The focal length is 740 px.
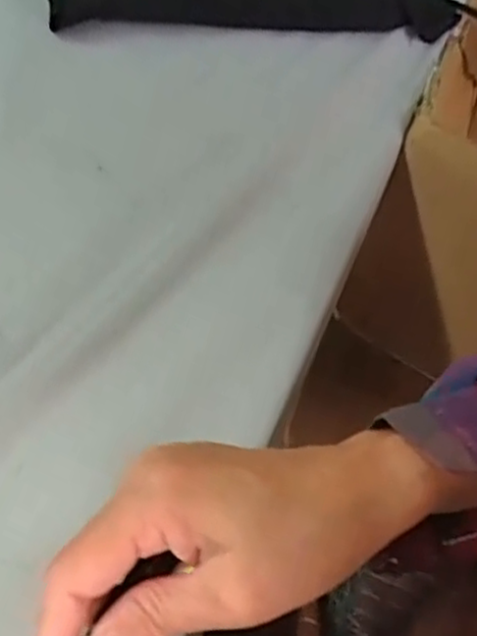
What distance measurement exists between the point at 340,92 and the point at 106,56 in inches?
6.90

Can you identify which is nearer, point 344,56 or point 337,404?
point 344,56

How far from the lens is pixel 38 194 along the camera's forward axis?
20.01 inches

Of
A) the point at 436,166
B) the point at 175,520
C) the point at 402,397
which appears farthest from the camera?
the point at 402,397

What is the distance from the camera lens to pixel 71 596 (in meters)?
0.23

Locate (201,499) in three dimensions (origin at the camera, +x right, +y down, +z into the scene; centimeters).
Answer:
(-1.2, 5.7, 23.0)

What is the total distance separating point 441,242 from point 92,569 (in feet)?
1.43

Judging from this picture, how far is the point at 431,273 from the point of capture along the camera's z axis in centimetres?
61.4

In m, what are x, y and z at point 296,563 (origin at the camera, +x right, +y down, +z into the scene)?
(0.019, 0.078, 0.229)

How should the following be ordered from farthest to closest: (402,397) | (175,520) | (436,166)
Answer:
(402,397) > (436,166) > (175,520)

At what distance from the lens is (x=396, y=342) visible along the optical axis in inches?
26.04

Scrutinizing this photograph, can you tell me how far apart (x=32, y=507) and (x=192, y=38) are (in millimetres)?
387

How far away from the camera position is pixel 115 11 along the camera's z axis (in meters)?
0.61

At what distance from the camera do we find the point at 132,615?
234mm

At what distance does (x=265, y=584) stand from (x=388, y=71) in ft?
1.49

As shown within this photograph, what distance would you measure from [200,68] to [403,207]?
0.606ft

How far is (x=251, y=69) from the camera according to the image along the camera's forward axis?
1.851 ft

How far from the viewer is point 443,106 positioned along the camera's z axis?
43.33 inches

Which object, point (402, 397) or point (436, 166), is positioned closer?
point (436, 166)

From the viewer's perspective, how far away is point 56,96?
0.56 metres

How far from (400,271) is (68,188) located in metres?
0.28

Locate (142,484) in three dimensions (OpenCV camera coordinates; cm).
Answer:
(-3.1, 5.4, 23.4)

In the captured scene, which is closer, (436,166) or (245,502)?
(245,502)
